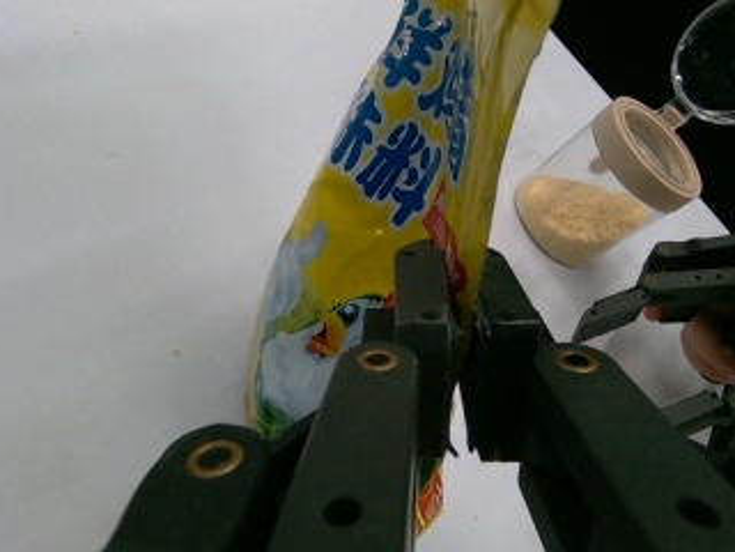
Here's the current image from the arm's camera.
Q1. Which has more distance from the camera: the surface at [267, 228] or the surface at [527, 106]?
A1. the surface at [527, 106]

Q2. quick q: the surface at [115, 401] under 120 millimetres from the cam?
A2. no

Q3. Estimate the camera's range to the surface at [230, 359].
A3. about 208 millimetres

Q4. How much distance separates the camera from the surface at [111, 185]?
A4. about 220 millimetres

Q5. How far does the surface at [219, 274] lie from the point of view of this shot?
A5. about 223 millimetres

